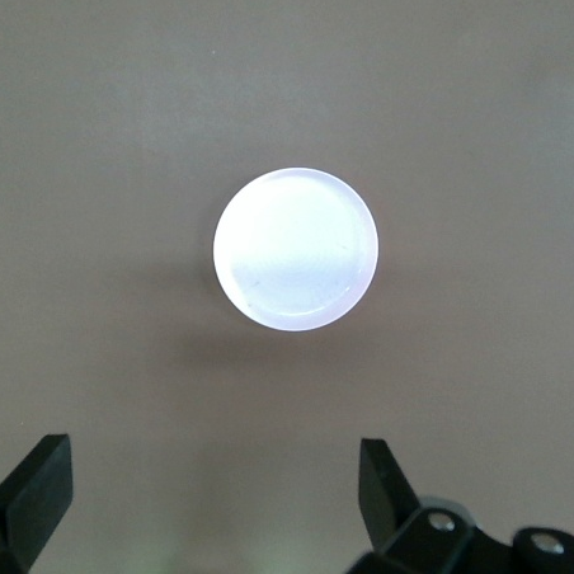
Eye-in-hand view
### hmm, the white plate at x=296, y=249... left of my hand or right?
Right

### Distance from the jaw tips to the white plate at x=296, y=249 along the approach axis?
40.9 cm

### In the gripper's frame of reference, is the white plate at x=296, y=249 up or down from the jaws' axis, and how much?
Up: 3.8 cm

